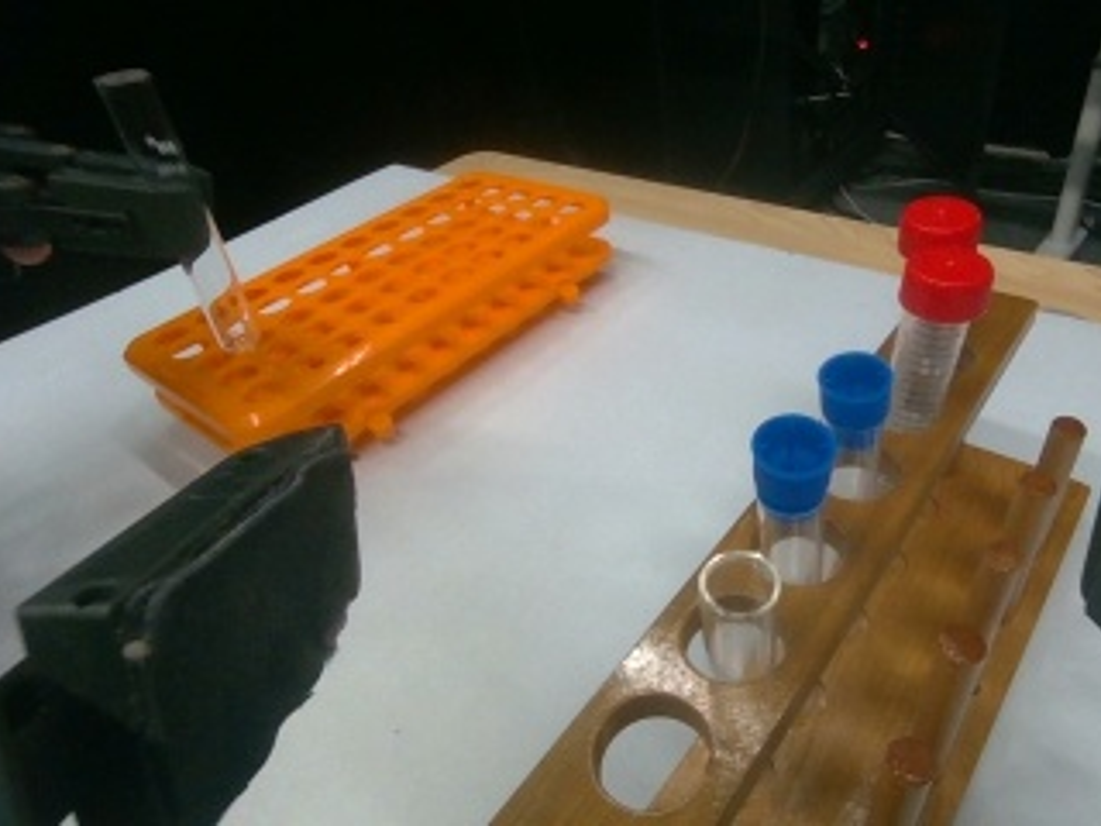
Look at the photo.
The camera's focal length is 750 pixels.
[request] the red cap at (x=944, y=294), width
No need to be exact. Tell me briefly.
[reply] Roughly 2 cm.
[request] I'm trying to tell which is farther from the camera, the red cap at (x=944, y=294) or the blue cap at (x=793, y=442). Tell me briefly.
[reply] The red cap is the farther one.
